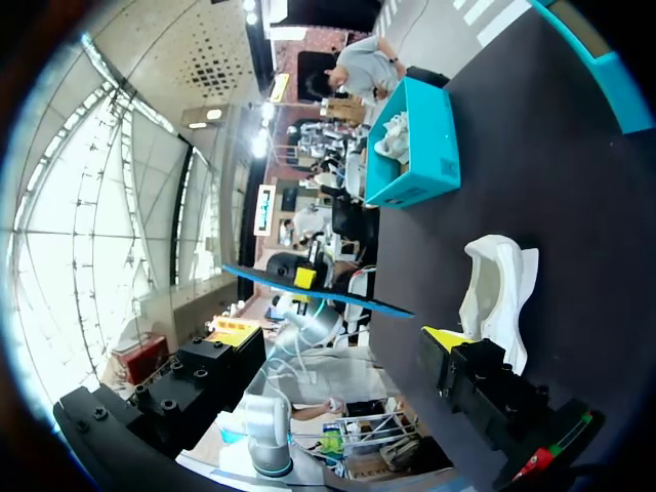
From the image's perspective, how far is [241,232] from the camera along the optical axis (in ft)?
22.646

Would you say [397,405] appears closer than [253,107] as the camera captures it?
Yes

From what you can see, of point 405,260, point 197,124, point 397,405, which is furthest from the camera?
point 197,124

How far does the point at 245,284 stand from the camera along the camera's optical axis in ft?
23.165

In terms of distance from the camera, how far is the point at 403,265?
73.7cm

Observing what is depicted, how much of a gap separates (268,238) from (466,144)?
7.150 meters

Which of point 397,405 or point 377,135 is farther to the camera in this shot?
point 397,405

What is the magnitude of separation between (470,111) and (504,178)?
207 mm

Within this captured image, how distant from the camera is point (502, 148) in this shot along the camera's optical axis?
0.958 feet

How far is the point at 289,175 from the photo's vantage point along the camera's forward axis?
21.952 feet

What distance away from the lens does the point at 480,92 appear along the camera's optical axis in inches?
12.32

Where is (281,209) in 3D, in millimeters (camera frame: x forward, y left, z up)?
(6832, 2010, 1406)

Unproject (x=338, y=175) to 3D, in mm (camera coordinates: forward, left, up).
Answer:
(4802, 84, 1777)

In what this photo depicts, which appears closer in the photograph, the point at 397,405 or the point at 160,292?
the point at 397,405

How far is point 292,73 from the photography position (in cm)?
467.8

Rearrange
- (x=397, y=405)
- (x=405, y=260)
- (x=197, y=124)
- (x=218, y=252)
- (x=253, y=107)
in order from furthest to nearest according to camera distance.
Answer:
1. (x=218, y=252)
2. (x=253, y=107)
3. (x=197, y=124)
4. (x=397, y=405)
5. (x=405, y=260)

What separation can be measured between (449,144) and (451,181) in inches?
3.96

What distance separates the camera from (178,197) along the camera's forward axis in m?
4.652

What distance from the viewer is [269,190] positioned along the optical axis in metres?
6.661

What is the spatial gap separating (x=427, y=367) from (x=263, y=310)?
6.538m

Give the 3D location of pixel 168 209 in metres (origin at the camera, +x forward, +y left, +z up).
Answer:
(4.356, 4.694, 1.152)

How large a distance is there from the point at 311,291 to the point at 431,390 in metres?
0.462

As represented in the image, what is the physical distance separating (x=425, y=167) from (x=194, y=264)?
6.925 m
